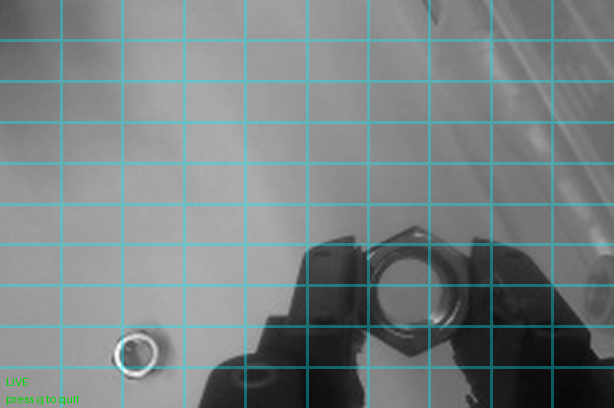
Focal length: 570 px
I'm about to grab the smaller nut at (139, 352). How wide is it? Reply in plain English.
A grasp on the smaller nut at (139, 352) requires a jaw opening of about 2.1 cm.
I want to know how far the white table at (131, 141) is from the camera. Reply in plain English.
The white table at (131, 141) is at a depth of 30.0 cm.
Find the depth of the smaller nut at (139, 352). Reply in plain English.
Looking through the camera, the smaller nut at (139, 352) is about 27.4 cm away.
